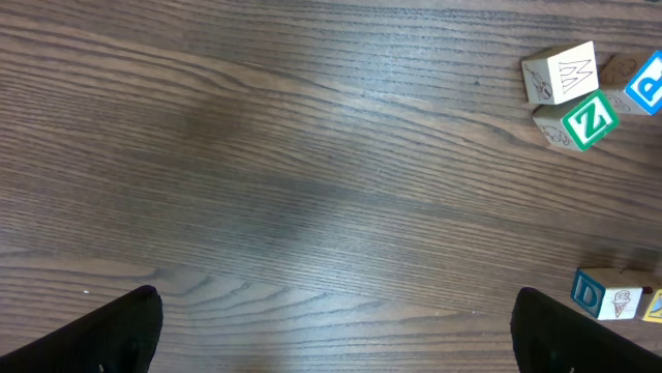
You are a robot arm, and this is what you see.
If the end effector travels 75 millimetres straight along where it's pointed, does it stop short of the whitish block at (560, 70)? Answer yes or no.
Yes.

If you want to line up with the whitish block at (560, 70), is it a left or a right move?
Right.

